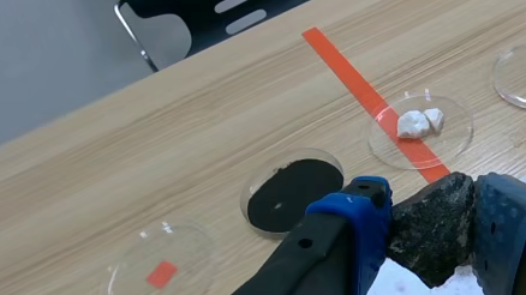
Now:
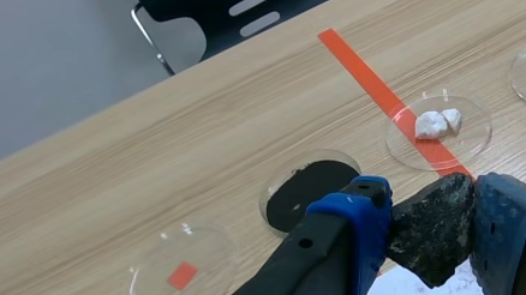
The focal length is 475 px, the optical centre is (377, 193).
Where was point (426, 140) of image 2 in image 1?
[409, 140]
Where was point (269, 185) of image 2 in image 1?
[250, 184]
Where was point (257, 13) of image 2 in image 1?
[243, 11]
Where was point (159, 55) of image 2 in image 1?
[142, 52]
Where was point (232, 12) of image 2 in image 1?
[217, 9]
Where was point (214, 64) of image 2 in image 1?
[199, 60]
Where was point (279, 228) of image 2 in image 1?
[260, 227]
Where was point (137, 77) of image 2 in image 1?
[121, 74]
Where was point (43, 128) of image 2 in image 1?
[24, 125]
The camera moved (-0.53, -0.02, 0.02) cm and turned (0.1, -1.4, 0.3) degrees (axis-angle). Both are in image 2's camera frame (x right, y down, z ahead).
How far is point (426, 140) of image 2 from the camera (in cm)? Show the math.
In image 1: (409, 140)
Lens distortion: small
Corrected for the turn = (409, 140) rotated by (-0.1, 1.4, -0.3) degrees = (420, 141)
Disparity in x = 420 - 426 = -6 px, too small to triangulate
Estimated depth ≈ 40.9 cm
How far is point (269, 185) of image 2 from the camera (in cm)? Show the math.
In image 1: (250, 184)
Lens distortion: small
Corrected for the turn = (250, 184) rotated by (-0.1, 1.4, -0.3) degrees = (262, 186)
Disparity in x = 262 - 269 = -7 px, too small to triangulate
Estimated depth ≈ 41.6 cm
